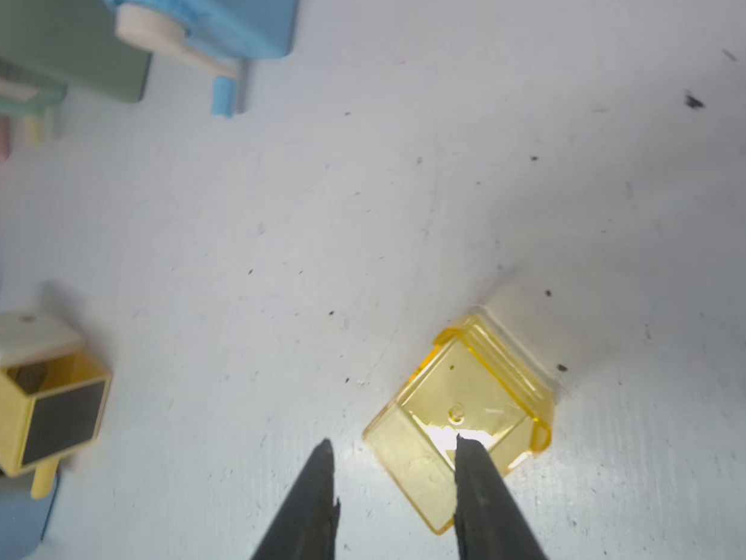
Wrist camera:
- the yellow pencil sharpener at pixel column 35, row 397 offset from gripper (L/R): left 7.1in
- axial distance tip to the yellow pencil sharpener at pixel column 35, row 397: 3.6in
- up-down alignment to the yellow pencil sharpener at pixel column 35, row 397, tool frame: down 3.4in
